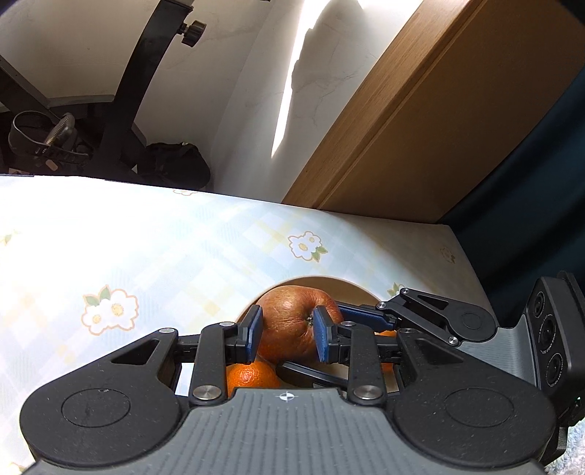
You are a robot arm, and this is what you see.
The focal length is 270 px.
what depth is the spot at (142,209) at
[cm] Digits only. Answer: 22.5
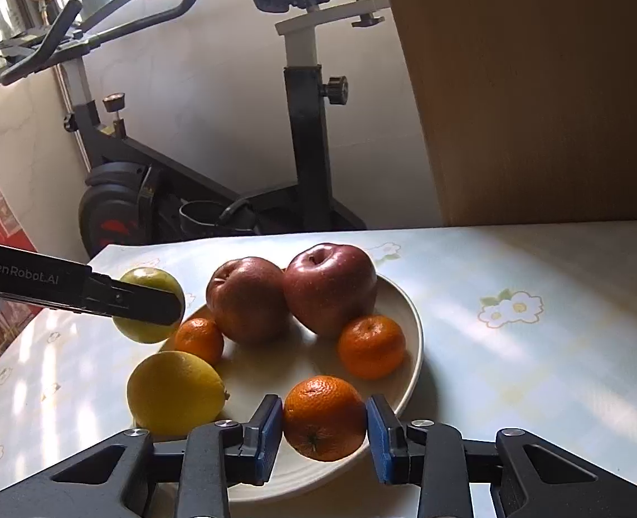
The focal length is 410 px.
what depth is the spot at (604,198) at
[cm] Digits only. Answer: 31.8
